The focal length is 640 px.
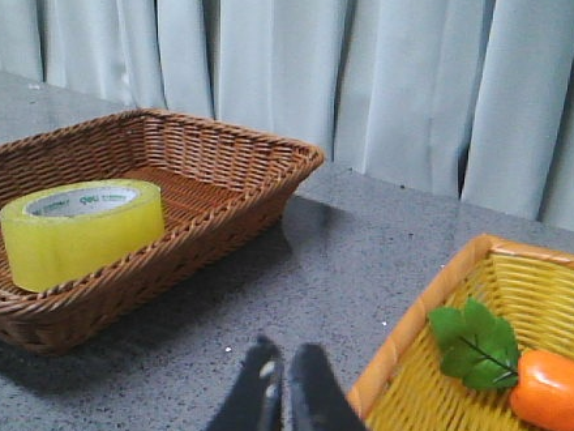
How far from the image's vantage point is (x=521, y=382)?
0.356 metres

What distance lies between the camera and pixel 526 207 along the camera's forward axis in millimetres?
642

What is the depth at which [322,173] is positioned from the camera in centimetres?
72.9

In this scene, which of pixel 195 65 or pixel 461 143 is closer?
pixel 461 143

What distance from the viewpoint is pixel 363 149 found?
28.97 inches

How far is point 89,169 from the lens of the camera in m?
0.632

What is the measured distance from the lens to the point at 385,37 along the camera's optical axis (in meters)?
0.641

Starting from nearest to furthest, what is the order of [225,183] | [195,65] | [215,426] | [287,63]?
[215,426]
[225,183]
[287,63]
[195,65]

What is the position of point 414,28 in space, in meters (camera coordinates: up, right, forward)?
(0.180, 0.122, 0.618)

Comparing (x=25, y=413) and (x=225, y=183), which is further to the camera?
(x=225, y=183)

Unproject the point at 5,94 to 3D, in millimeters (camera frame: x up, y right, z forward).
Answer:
(178, -416, 948)

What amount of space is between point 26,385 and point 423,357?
0.233m

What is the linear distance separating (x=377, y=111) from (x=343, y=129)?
0.244 feet

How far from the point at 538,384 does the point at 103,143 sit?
18.43 inches

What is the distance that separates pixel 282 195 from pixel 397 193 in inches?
7.31

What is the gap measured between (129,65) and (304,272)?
50.4cm

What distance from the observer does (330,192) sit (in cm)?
67.5

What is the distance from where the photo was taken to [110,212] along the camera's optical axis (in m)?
0.424

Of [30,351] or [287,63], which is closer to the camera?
[30,351]

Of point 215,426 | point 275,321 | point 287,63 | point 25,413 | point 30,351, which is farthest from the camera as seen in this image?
point 287,63

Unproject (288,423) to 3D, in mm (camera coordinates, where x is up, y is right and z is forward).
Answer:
(-115, 1, 354)

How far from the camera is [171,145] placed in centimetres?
67.2

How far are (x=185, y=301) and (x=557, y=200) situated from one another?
386 mm
